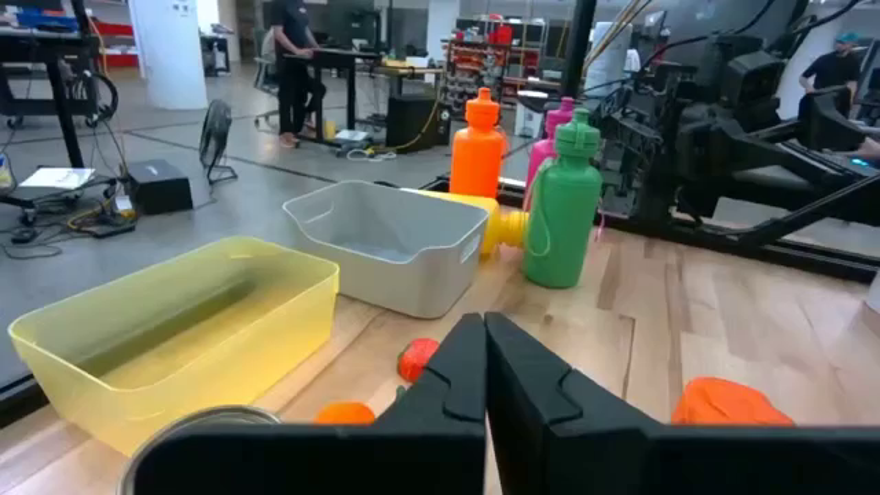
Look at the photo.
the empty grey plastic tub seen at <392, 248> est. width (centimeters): 20
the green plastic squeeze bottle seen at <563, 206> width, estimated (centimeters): 7
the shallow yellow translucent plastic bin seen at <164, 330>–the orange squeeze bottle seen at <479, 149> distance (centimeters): 44
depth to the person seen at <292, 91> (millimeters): 4136
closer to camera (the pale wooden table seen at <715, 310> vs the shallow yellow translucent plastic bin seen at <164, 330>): shallow yellow translucent plastic bin
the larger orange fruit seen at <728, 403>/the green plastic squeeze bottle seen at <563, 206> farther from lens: green plastic squeeze bottle
